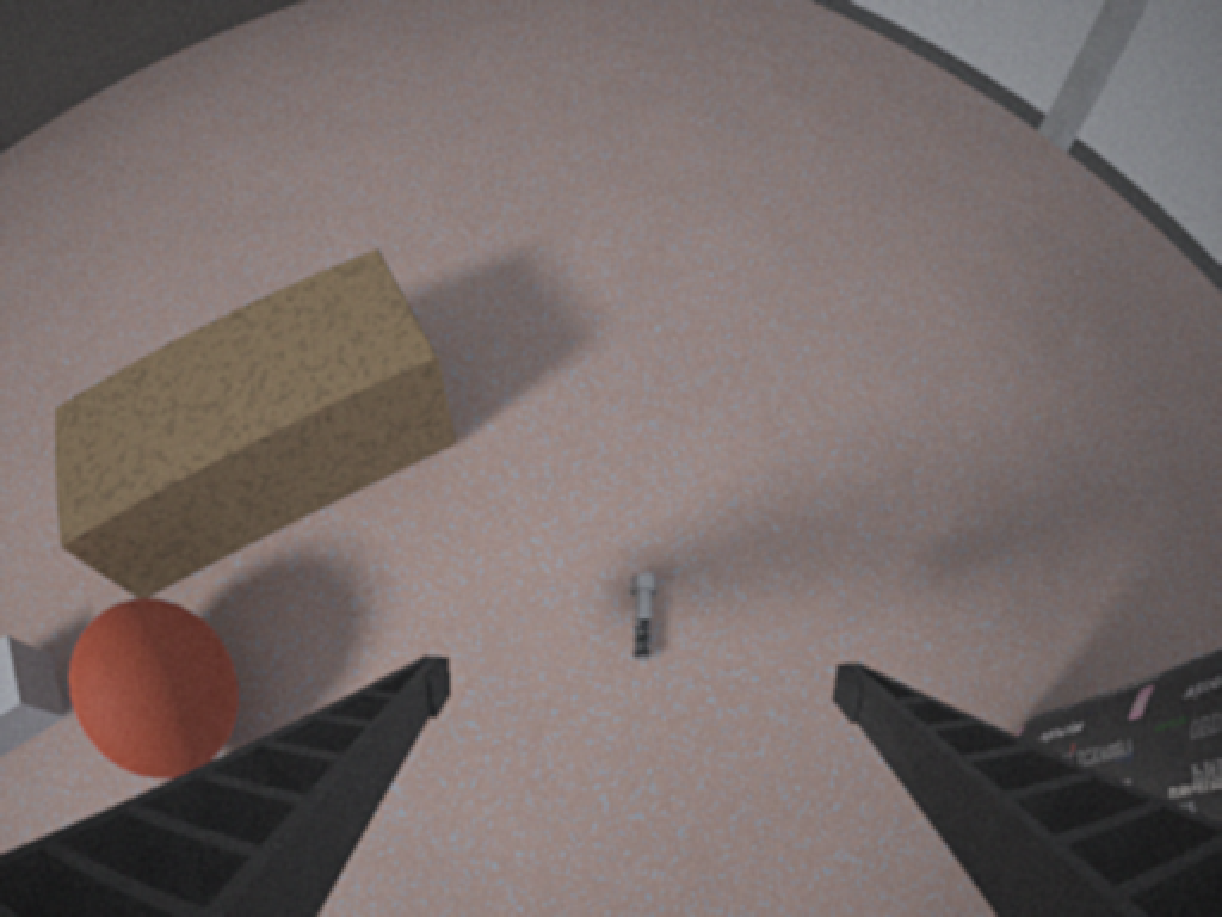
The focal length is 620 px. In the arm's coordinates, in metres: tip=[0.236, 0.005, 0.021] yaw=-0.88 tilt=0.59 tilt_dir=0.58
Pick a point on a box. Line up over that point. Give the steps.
Box: pixel (247, 426)
Spot straight below the gripper: (623, 711)
Error right in the image ≈ -0.122 m
Error up in the image ≈ 0.064 m
Image right, in the arm's axes = (cos(yaw), sin(yaw)) = (cos(-0.88), sin(-0.88)) = (0.637, -0.771)
Image up, in the arm's axes = (-sin(yaw), cos(yaw)) = (0.771, 0.637)
Move = error right × image right + error up × image up = -0.122 × (0.637, -0.771) + 0.064 × (0.771, 0.637) = (-0.028, 0.135) m
Goal = tip + move = (0.236, 0.005) + (-0.028, 0.135) = (0.208, 0.140) m
Distance to move = √((-0.028)² + 0.135²) = 0.138 m
Lined up before the move (within 0.02 m)? 0.138 ≥ 0.02, so no
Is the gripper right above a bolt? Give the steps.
Bolt: pixel (643, 612)
Spot straight below the gripper: (623, 711)
Error right in the image ≈ 0.006 m
Error up in the image ≈ 0.032 m
Image right, in the arm's axes = (cos(yaw), sin(yaw)) = (cos(-0.88), sin(-0.88)) = (0.637, -0.771)
Image up, in the arm's axes = (-sin(yaw), cos(yaw)) = (0.771, 0.637)
Move = error right × image right + error up × image up = 0.006 × (0.637, -0.771) + 0.032 × (0.771, 0.637) = (0.028, 0.016) m
Goal = tip + move = (0.236, 0.005) + (0.028, 0.016) = (0.264, 0.021) m
Distance to move = √(0.028² + 0.016²) = 0.032 m
Lined up (within 0.02 m)? 0.032 ≥ 0.02, so no
